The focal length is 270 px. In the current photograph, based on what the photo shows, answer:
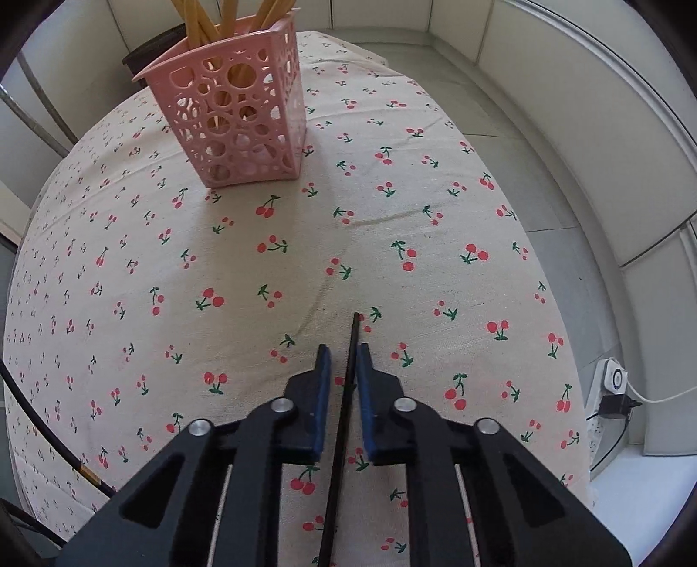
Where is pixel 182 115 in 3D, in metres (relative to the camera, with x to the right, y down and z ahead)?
(-0.087, -0.094, 0.104)

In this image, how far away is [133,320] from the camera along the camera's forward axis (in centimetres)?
13.3

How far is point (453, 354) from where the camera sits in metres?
0.124

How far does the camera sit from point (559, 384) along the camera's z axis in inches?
4.42

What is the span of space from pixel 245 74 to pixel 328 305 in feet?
0.400

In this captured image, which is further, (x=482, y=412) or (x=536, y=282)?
(x=536, y=282)

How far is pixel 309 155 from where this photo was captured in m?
0.171

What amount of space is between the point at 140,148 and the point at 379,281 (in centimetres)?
27.3

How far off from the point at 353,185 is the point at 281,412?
0.444ft

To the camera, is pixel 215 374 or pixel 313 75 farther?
pixel 313 75

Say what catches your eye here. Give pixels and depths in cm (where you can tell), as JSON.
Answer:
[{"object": "holder", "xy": [243, 117], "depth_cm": 11.3}, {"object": "charger", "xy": [609, 392]}]

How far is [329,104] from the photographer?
7.61 inches

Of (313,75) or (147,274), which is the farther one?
(313,75)

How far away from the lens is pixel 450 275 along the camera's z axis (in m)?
0.138

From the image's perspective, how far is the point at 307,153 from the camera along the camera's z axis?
0.563ft

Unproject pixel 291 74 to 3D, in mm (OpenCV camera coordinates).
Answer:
(-29, -120, 114)

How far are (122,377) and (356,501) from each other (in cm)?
15.6

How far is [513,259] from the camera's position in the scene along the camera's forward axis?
0.458 feet
